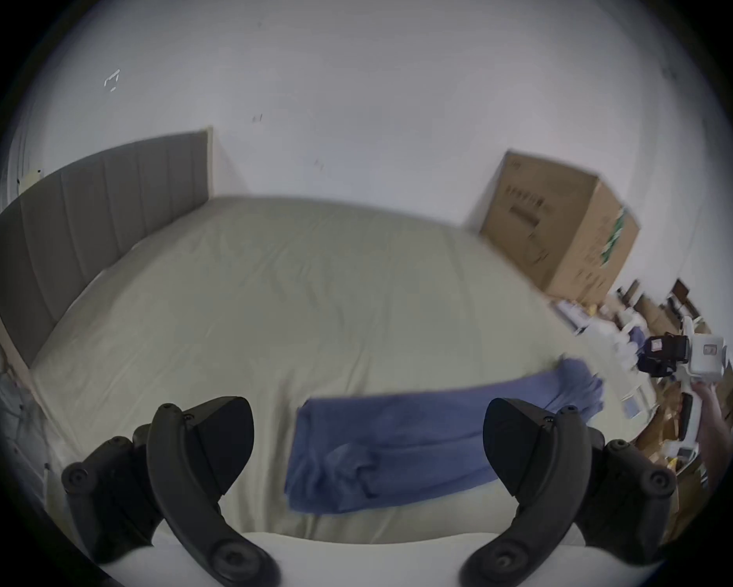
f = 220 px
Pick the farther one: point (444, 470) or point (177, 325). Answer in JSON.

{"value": "point (177, 325)"}

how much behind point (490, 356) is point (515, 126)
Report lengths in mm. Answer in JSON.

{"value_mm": 381}

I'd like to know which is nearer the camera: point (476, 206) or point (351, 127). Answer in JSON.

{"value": "point (351, 127)"}

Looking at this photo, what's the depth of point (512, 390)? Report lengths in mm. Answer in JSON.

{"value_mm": 314}

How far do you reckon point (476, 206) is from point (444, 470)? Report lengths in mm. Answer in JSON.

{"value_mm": 1210}

